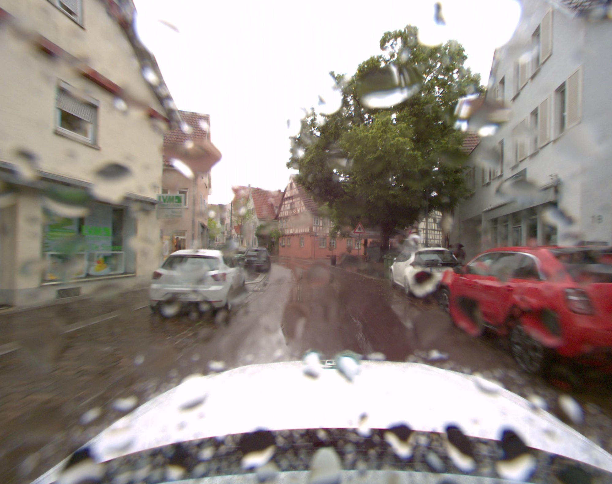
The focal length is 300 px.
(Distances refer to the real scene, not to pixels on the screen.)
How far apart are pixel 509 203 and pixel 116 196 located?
13097 millimetres

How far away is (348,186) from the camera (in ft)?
84.0

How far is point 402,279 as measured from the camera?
9373 mm

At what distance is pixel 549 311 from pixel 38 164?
9827 millimetres

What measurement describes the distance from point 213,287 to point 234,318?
0.81 m

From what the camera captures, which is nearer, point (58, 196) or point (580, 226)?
point (580, 226)

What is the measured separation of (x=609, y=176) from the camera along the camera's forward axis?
676 cm

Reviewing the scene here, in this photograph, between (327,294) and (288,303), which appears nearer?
(288,303)

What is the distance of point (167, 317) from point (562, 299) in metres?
6.62

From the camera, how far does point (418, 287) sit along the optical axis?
8414 millimetres

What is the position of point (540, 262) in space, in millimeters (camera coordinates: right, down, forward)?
(2783, 241, 3293)

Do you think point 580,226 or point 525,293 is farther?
point 580,226

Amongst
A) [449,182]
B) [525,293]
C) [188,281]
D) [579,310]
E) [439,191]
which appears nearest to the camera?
[579,310]

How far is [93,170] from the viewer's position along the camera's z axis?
8556 millimetres

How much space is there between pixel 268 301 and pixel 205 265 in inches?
86.8

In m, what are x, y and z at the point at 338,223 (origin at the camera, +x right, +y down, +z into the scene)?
(2.82, -1.46, 24.37)

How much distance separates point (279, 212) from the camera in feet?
140

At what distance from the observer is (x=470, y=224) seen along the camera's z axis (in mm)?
17695

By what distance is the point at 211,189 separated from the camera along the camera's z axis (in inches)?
1153

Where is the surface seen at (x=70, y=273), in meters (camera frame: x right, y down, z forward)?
(-6.10, 0.81, 8.28)

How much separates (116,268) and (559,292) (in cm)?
1154

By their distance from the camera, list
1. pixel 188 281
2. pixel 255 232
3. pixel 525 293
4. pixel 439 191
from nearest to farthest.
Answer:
pixel 525 293 < pixel 188 281 < pixel 439 191 < pixel 255 232

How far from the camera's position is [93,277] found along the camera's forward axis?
8.56m
